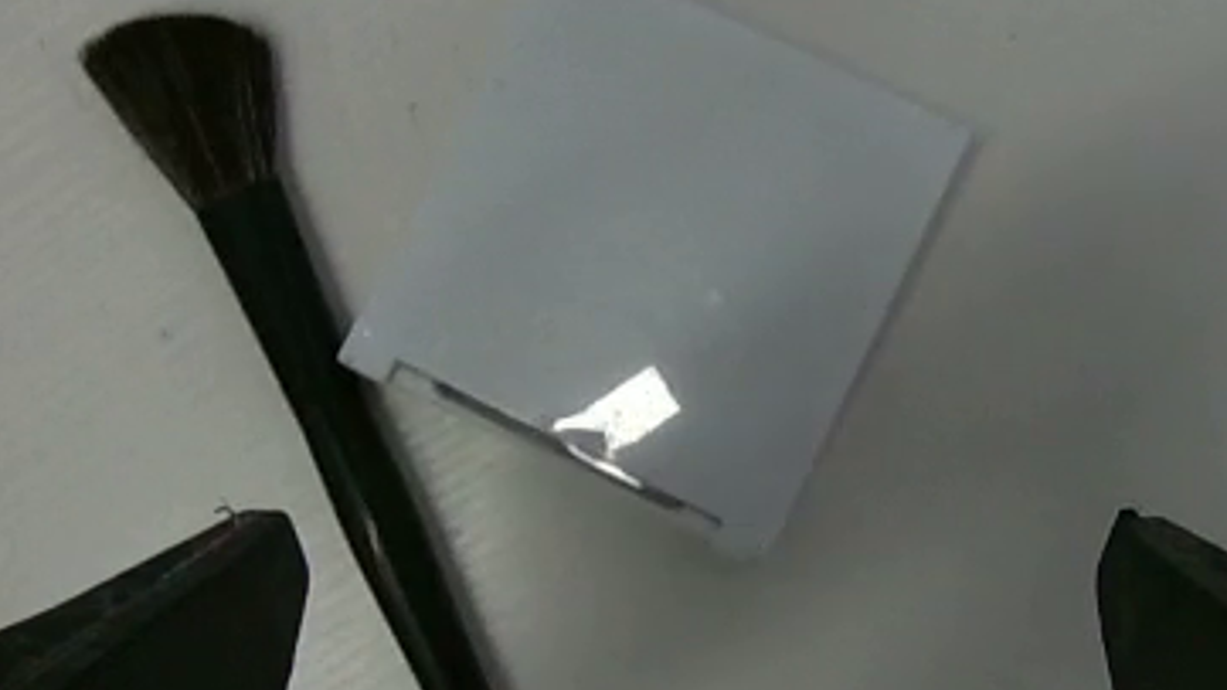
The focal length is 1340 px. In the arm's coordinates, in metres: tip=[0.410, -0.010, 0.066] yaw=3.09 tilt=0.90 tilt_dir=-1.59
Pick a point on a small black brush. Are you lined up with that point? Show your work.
Small black brush: at (185, 76)
Spot straight below the gripper: (715, 510)
Offset right in the picture ≈ -0.085 m
Offset up in the picture ≈ 0.070 m
Picture right, in the arm's axes = (cos(yaw), sin(yaw)) = (cos(3.09), sin(3.09)) = (-0.999, 0.052)
Picture up, in the arm's axes = (-sin(yaw), cos(yaw)) = (-0.052, -0.999)
Move = offset right × picture right + offset up × picture up = -0.085 × (-0.999, 0.052) + 0.070 × (-0.052, -0.999) = (0.081, -0.074) m
New position = tip + move = (0.410, -0.010) + (0.081, -0.074) = (0.491, -0.084) m
Distance to move = √(0.081² + (-0.074)²) = 0.110 m
Lined up (within 0.02 m)? 0.110 ≥ 0.02, so no
